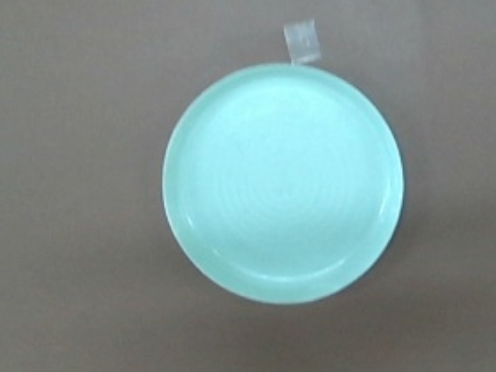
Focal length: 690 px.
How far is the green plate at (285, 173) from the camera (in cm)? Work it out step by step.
True span ~ 18.3 cm
Edge pixels: (198, 98), (367, 267)
Span in the image = sqrt((367 - 198)**2 + (267 - 98)**2) = 239 px
Distance = focal length * true span / span in the image = 690 * 18.3 / 239 = 52.8 cm
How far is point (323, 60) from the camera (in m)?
0.526
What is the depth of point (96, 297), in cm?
55.5
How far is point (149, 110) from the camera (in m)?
0.538
